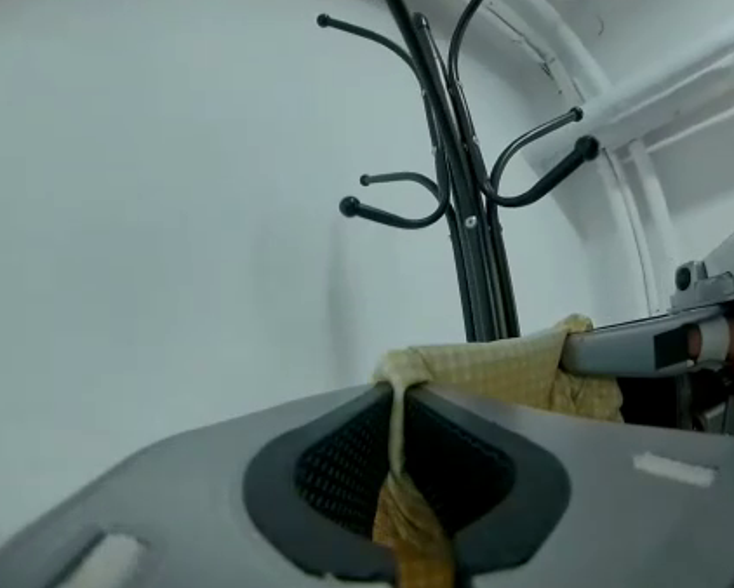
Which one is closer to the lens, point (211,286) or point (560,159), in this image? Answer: When point (211,286) and point (560,159) are compared by distance to the camera, the closer is point (211,286).
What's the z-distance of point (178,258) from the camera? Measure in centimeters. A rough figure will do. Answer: The estimated depth of point (178,258) from the camera is 48cm.
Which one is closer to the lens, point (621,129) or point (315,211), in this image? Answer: Looking at point (621,129) and point (315,211), the camera sits closer to point (315,211).
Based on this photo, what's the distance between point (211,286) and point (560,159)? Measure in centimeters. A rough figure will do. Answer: Going straight from point (211,286) to point (560,159) covers 165cm.
